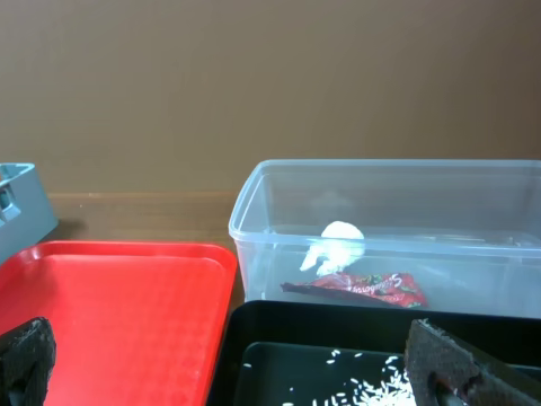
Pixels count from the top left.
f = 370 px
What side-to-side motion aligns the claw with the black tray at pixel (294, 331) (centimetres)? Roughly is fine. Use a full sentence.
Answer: With respect to the gripper tips, the lateral displacement of the black tray at pixel (294, 331) is 6 centimetres right.
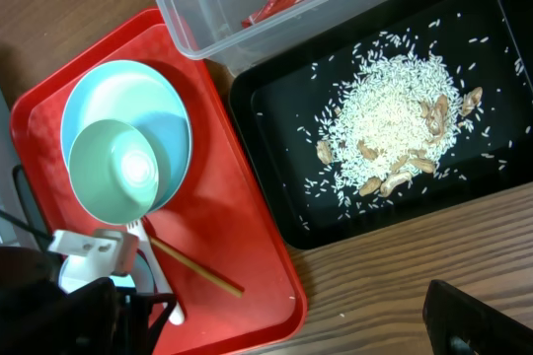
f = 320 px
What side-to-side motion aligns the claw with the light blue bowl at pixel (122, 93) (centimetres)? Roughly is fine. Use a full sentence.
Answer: With respect to the gripper tips, the lateral displacement of the light blue bowl at pixel (122, 93) is 18 centimetres left.
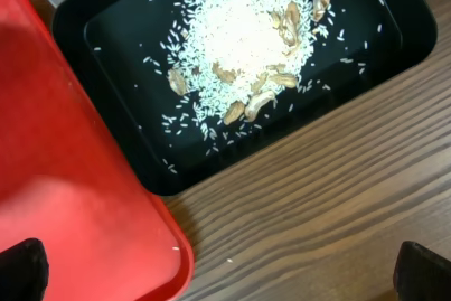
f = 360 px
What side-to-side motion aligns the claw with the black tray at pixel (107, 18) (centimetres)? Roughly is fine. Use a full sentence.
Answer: With respect to the gripper tips, the lateral displacement of the black tray at pixel (107, 18) is 11 centimetres left.
